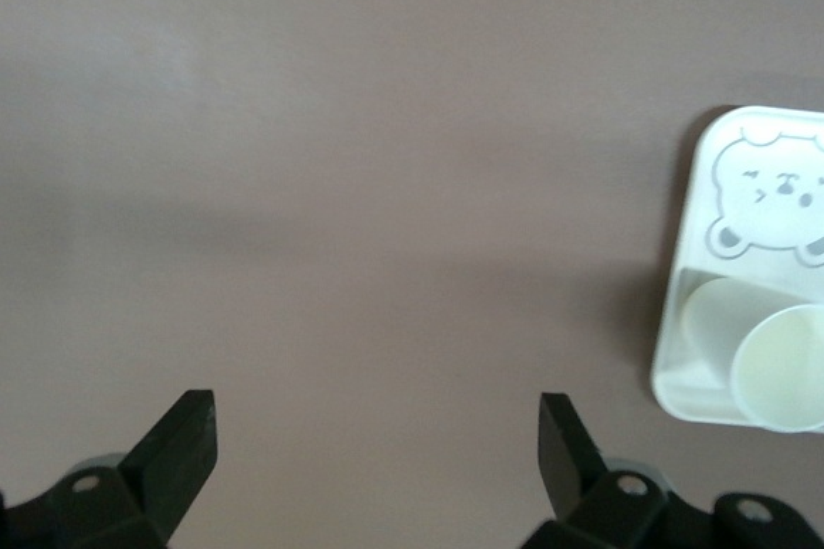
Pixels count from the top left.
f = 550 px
whats the distance gripper tips -> the cup @ (x=773, y=379)
Answer:
28.3cm
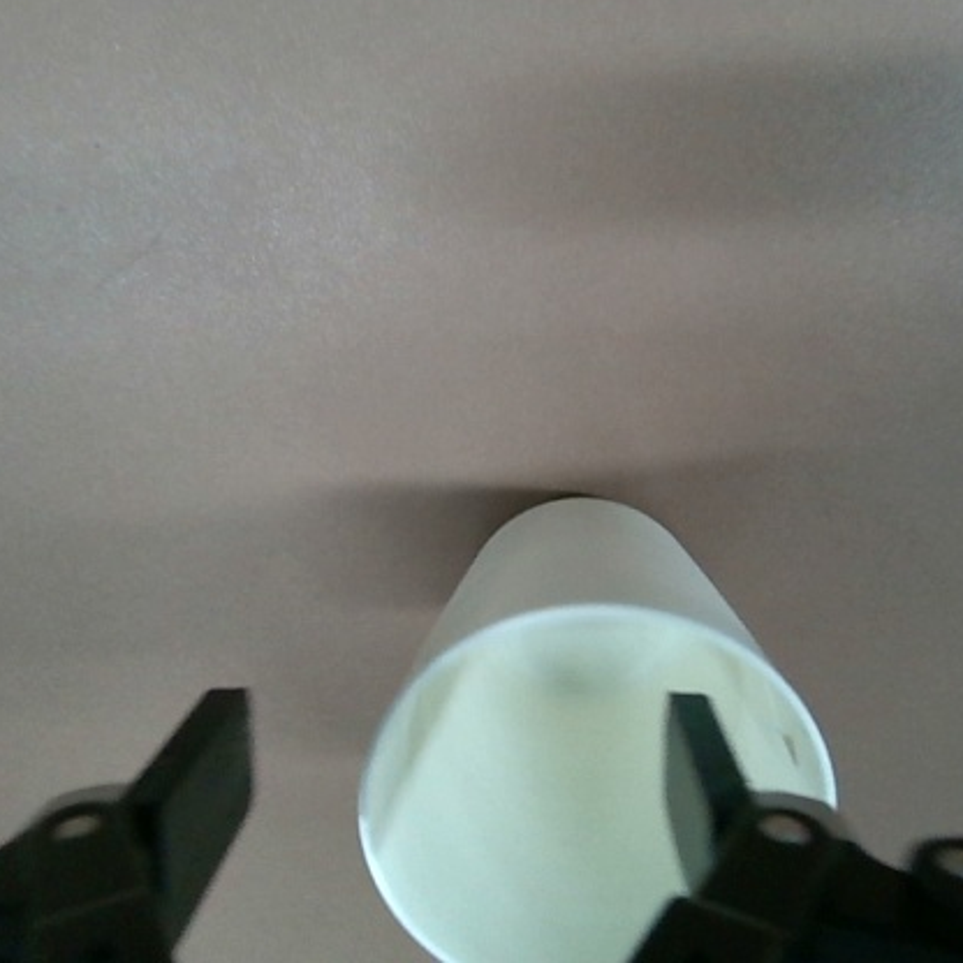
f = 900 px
whats the distance gripper tips -> the cup @ (x=517, y=841)
Answer:
2.7cm
